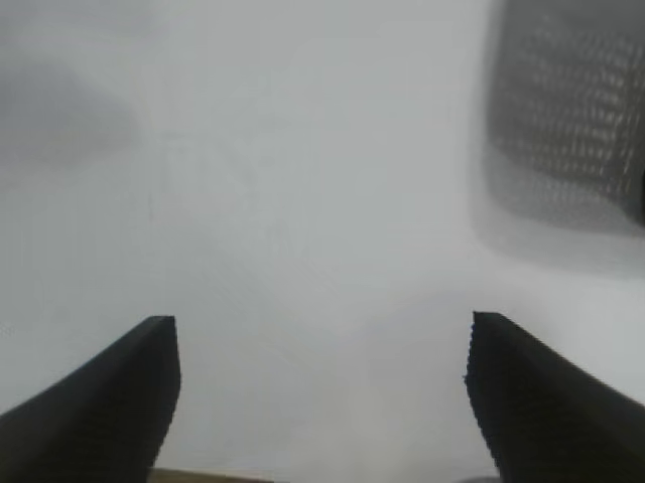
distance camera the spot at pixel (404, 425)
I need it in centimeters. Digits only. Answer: 35.6
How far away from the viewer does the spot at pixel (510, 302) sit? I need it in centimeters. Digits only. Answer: 34.1
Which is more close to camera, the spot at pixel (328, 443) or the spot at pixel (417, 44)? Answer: spot at pixel (417, 44)
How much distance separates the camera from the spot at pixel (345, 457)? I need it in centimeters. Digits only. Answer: 36.1
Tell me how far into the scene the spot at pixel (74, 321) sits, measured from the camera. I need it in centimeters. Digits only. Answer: 34.1
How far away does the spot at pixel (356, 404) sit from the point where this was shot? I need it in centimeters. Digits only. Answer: 35.3
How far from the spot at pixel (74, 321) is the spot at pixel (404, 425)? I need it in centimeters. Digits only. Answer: 23.0
